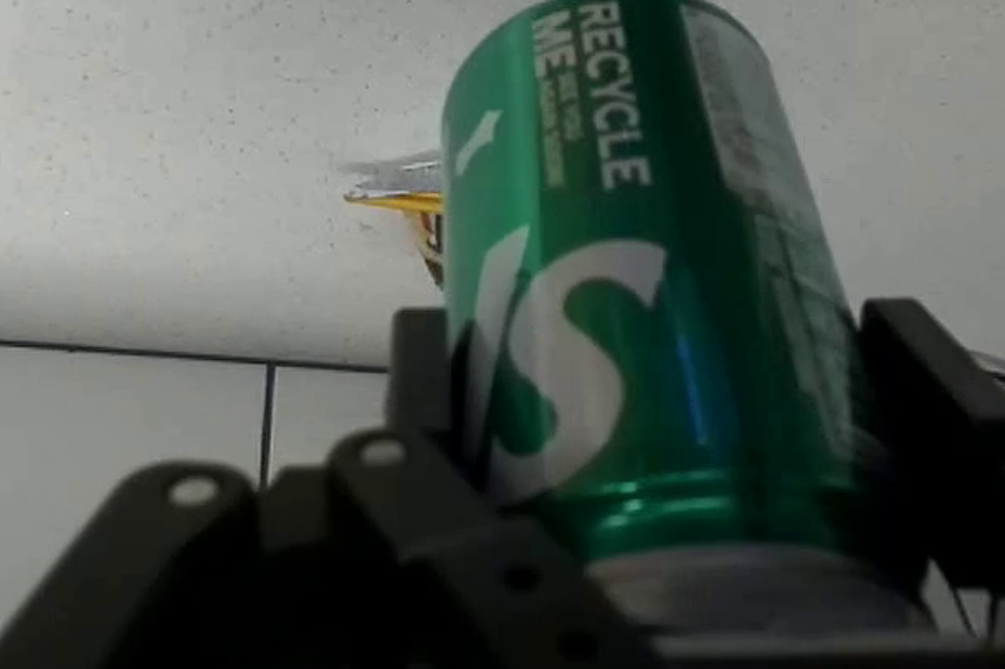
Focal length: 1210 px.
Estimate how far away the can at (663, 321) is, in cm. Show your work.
Actual size ≈ 5.0 cm
Endpoints: (455, 363), (841, 287)
Size in pixels = √((841 − 455)² + (363 − 287)²) = 393 px
Distance = focal length × actual size / size in pixels = 1210 × 5.0 / 393 = 15.4 cm
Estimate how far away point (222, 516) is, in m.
0.112
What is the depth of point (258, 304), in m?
0.714
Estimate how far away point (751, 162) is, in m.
0.161
